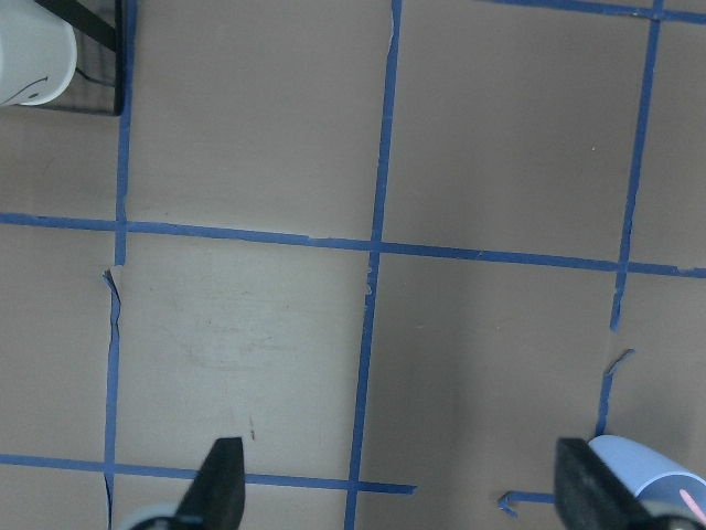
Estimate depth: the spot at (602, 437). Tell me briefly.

Looks like 19.7 in.

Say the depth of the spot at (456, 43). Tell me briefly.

Around 18.7 in.

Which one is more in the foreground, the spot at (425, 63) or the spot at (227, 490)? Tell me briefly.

The spot at (227, 490), it seems.

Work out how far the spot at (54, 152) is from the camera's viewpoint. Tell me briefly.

Its depth is about 18.7 in.

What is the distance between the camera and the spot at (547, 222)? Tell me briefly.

It's roughly 19.4 in from the lens.

